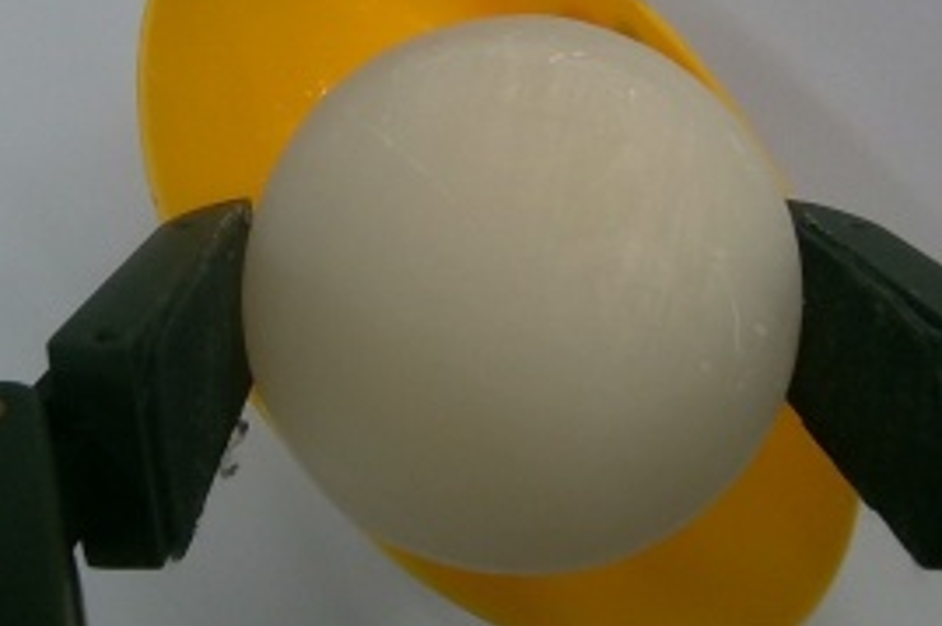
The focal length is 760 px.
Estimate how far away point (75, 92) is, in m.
0.17
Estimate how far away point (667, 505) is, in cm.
8.1
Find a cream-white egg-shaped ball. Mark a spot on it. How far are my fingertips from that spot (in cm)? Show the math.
Where the fingertips would meet: pixel (510, 253), depth ≈ 11.2 cm
Cream-white egg-shaped ball: pixel (527, 281), depth ≈ 7.9 cm
Forward = object depth − fingertip depth = 7.9 − 11.2 = -3.3 cm
Right of the fingertips ≈ -0.1 cm
Down from the fingertips ≈ 0.1 cm
Straight-line distance = √(forward² + right² + down²) = √((-3.3)² + (-0.1)² + 0.1²) = 3.3 cm
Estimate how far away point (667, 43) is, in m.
0.11
